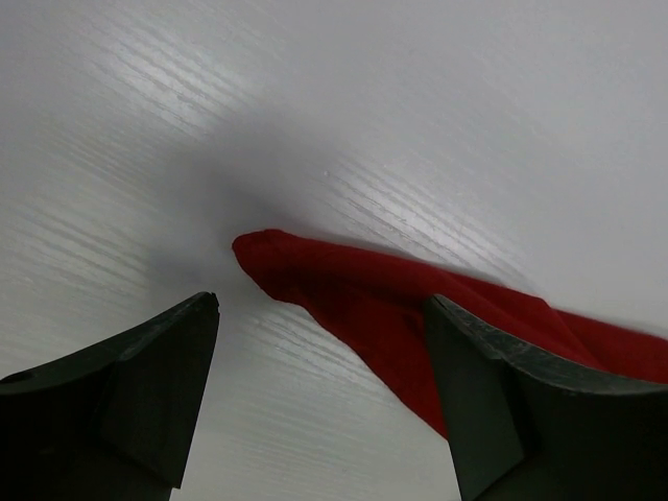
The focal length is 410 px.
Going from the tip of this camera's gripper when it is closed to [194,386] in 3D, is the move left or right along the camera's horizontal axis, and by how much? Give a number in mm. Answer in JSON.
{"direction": "left", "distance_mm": 39}

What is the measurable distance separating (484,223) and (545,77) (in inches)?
2.61

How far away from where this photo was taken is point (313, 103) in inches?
5.97

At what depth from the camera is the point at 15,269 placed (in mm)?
141

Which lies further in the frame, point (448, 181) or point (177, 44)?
point (448, 181)

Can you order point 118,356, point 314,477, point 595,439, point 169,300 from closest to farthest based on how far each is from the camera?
point 595,439 → point 118,356 → point 169,300 → point 314,477

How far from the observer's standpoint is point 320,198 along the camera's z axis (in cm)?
16.1

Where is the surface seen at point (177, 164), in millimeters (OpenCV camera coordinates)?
(-57, -33, 145)

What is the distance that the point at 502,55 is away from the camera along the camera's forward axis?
16.5cm

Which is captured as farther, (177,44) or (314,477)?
(314,477)

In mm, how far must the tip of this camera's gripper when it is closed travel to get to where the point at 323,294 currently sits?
19

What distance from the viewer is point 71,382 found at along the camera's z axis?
7.2cm

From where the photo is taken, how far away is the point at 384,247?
17.4cm

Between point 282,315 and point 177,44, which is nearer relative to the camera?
point 177,44

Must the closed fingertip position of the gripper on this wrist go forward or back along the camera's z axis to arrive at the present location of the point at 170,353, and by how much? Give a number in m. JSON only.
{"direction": "back", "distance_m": 0.040}

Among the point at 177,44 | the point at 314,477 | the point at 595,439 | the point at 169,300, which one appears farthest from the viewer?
the point at 314,477

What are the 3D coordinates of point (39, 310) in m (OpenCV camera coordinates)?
(-0.108, 0.020, 0.146)

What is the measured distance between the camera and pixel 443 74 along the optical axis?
0.527 ft

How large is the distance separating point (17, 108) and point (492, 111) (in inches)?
6.79

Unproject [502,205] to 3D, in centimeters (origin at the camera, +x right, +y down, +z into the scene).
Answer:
(7.4, -2.3, 18.2)

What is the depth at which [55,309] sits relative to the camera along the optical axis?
147mm

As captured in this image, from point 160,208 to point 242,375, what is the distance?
7.6 centimetres

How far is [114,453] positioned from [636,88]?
239 mm

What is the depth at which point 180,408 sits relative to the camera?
0.382 feet

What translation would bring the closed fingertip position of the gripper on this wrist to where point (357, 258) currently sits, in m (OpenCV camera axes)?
(0.014, -0.015, 0.013)

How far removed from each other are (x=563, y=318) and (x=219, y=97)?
0.187 metres

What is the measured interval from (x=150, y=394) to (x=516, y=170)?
0.165m
